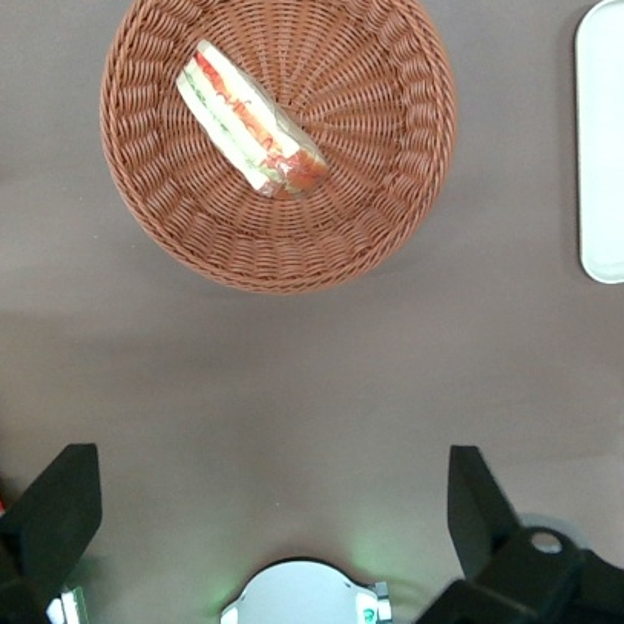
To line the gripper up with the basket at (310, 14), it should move 0 centimeters right and 20 centimeters up.
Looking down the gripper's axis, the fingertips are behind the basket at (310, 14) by 38 centimeters.
